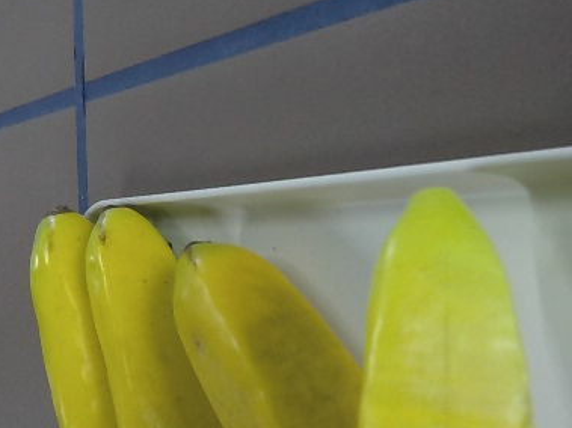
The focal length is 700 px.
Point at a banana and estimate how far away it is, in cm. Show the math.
Location: (279, 376)
Opposite edges: (220, 419), (350, 356)
Size in pixels = sqrt((350 - 220)**2 + (419 - 356)**2) = 144 px
Physical size ~ 4.5 cm
Depth = focal length * physical size / size in pixels = 700 * 4.5 / 144 = 21.9 cm
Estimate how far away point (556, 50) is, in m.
0.178
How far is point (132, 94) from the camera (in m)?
0.318
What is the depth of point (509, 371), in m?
0.136
